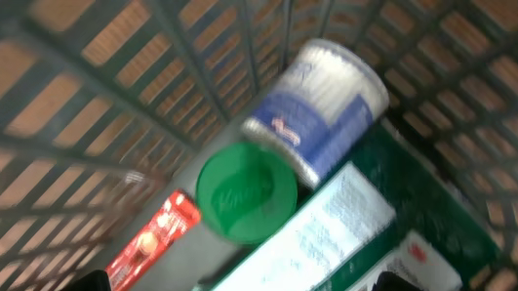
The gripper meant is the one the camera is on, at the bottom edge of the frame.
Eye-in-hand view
How much further along its pointing direction must the tool tip go to reach the level of the green lid seen at (246, 195)? A rough figure will do. Answer: 108 mm forward.
gripper has to go right for the blue-and-white container seen at (319, 108)? Write 1 for yes and 0 for no. Answer: 1
How far apart are the fingertips and the red packet seen at (176, 218)? A rough figure will do. Answer: About 197 mm.
In the left-right direction, how far is the green lid seen at (246, 195) from the fingers? A rough figure will do. Answer: About 6 mm right, I think.
What's the along-axis gap between the gripper tips and the blue-and-white container seen at (319, 108)? A rough figure will do. Answer: The blue-and-white container seen at (319, 108): 139 mm.
